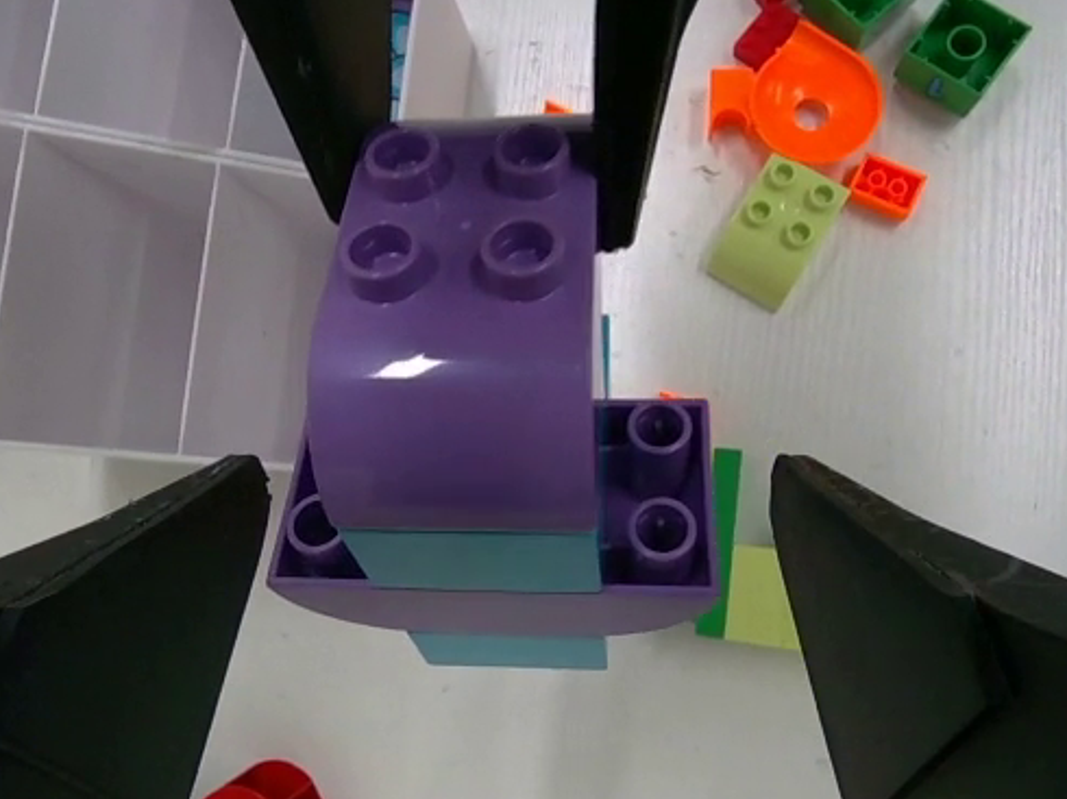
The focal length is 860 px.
true width of the purple brick at (x=454, y=353):
0.031 m
the purple brick at (x=454, y=353) maximum length:
0.053 m
direct distance the white six-compartment container at (x=90, y=238)–the purple brick at (x=454, y=353):
0.236 m
